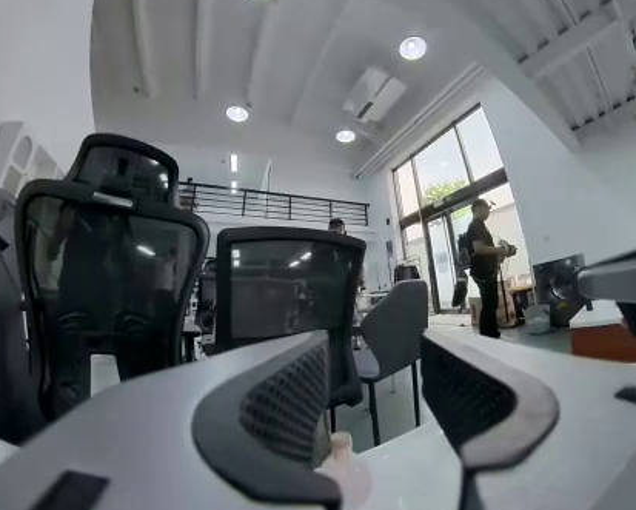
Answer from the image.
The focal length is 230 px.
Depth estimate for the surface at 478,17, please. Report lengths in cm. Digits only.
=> 87.6
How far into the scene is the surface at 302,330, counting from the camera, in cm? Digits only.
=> 79.2
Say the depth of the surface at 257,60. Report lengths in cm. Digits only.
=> 411.8
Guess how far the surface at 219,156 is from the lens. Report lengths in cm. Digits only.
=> 582.5
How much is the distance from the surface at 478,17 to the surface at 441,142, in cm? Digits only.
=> 447.8
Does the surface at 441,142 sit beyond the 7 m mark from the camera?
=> No
